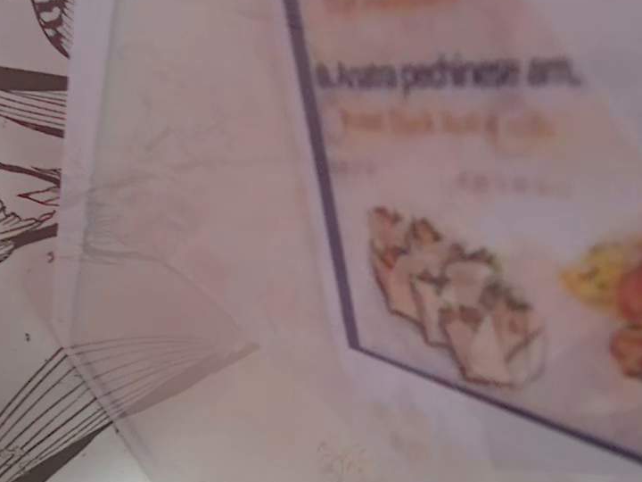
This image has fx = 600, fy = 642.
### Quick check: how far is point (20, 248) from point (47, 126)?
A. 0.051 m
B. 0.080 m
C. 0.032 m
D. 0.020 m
A

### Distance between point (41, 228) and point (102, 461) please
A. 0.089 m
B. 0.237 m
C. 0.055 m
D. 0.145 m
A

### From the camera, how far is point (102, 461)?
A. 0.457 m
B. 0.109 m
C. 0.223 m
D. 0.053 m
C

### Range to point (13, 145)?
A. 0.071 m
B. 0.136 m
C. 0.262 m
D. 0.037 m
C

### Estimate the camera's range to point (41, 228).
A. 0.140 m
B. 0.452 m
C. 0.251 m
C

